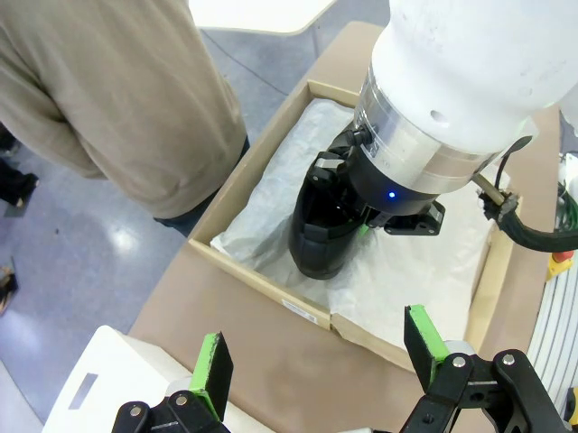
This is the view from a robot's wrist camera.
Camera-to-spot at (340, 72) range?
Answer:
68.7 cm
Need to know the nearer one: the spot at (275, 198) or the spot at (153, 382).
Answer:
the spot at (153, 382)
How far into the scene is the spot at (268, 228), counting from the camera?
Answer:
45.6 cm
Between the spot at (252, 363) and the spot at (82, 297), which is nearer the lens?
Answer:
the spot at (252, 363)
